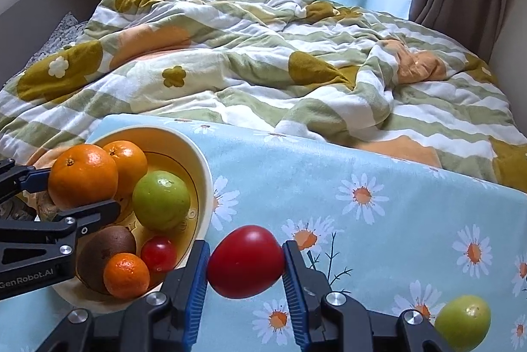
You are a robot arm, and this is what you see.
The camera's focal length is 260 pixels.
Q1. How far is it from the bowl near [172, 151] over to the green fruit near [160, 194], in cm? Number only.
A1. 8.2

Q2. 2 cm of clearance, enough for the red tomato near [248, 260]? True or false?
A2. false

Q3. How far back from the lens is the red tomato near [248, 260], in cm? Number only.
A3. 10.2

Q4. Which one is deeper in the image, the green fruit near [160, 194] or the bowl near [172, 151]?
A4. bowl

